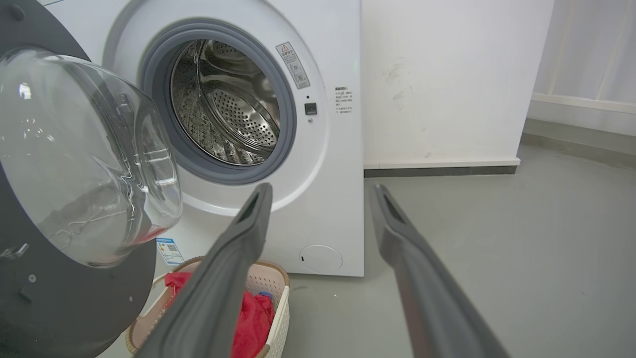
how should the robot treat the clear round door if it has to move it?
push it gently by the rim
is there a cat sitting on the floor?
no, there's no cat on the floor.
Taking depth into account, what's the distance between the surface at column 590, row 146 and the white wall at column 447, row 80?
About 83.8 cm apart.
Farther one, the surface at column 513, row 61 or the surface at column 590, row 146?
I think the surface at column 590, row 146.
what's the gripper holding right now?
nothing, it's empty
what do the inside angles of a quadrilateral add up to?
they add up to 360 degrees.
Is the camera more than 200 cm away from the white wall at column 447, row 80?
no
